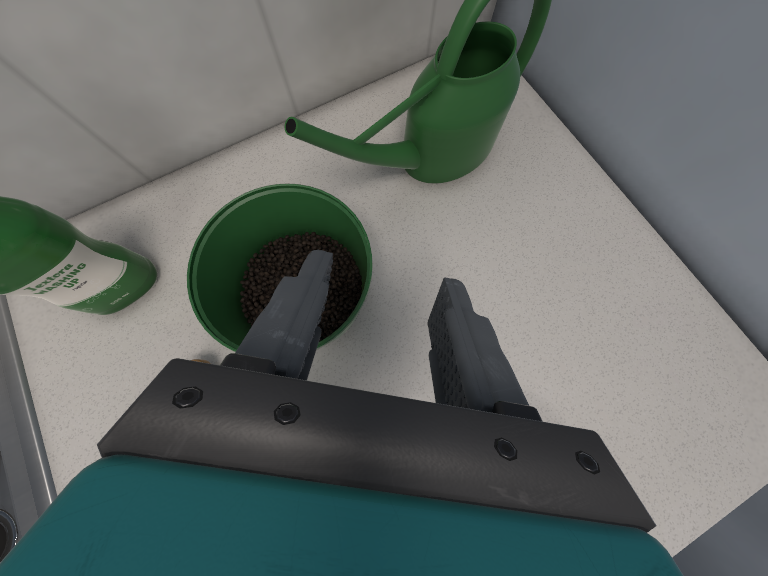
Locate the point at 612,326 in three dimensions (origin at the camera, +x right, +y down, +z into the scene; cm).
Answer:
(25.0, 4.2, 34.1)

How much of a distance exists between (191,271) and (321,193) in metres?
0.126

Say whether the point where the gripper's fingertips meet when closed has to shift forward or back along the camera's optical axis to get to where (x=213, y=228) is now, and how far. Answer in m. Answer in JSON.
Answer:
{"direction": "forward", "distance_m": 0.116}

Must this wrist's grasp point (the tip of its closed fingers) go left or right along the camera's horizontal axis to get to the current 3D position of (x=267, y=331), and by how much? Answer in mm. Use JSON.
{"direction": "left", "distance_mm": 33}

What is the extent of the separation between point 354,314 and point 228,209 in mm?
147

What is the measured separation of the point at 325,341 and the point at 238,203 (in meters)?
0.147

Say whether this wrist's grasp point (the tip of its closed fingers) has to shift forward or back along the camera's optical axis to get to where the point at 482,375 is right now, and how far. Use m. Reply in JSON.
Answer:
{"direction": "back", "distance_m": 0.059}

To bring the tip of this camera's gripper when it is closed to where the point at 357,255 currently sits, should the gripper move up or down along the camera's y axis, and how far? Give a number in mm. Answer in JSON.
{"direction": "up", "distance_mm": 33}

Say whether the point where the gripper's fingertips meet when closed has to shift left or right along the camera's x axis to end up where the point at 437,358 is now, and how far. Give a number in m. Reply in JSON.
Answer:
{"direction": "right", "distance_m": 0.023}

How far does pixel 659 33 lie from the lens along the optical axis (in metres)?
0.285

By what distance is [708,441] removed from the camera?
31.1cm

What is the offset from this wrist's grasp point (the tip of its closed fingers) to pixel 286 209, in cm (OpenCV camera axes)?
(-9.4, -7.7, 14.8)

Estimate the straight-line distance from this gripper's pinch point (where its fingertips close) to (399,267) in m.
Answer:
0.208

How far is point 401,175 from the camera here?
0.391 metres

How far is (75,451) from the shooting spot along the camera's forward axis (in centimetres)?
31.0

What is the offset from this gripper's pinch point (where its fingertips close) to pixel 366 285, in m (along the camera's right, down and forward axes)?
(-0.014, -0.003, 0.102)

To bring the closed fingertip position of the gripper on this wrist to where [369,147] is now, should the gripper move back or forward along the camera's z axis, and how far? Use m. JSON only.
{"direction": "forward", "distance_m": 0.136}

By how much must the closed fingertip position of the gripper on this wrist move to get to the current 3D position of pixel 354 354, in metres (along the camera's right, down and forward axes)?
(-0.031, 0.071, 0.180)

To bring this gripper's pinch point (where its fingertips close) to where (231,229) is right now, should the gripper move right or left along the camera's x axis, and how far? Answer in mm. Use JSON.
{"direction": "left", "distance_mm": 139}

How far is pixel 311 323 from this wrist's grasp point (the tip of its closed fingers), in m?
0.060
